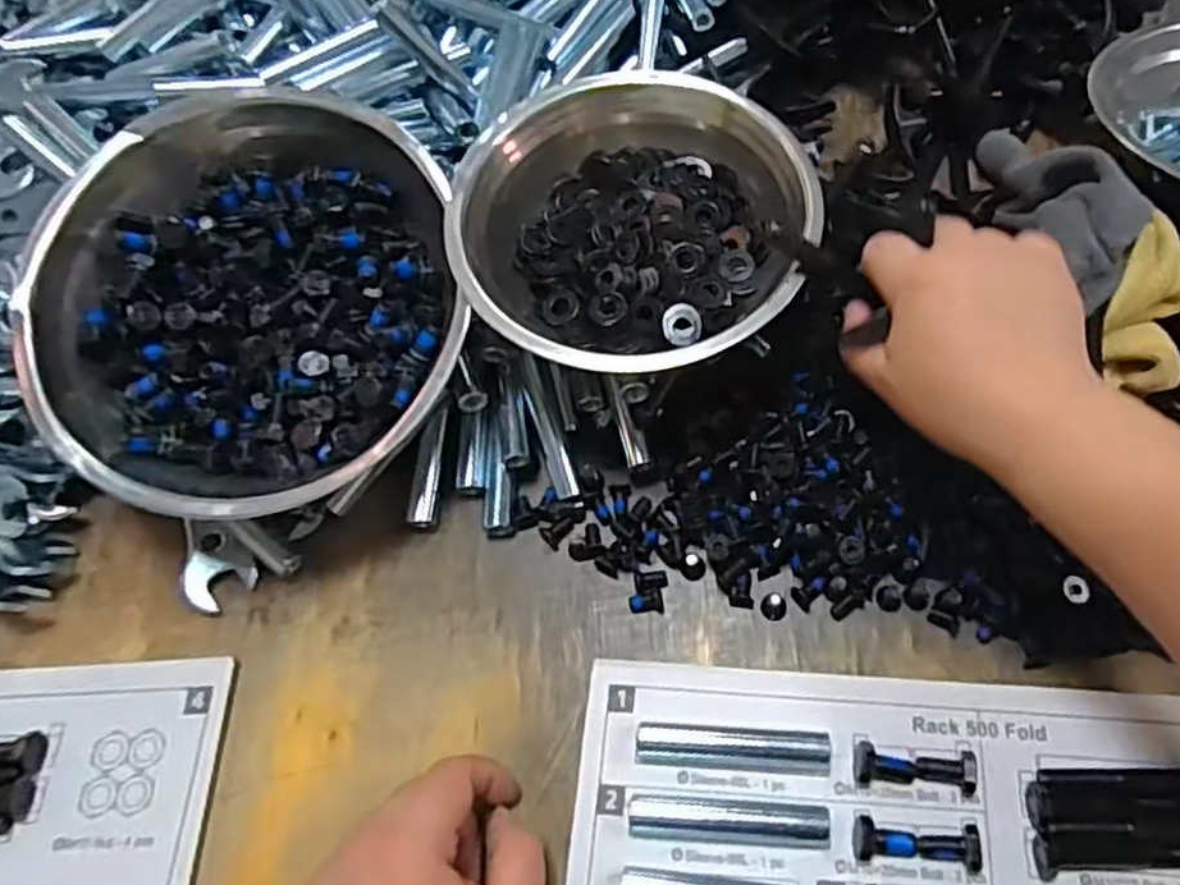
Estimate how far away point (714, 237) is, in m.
0.409
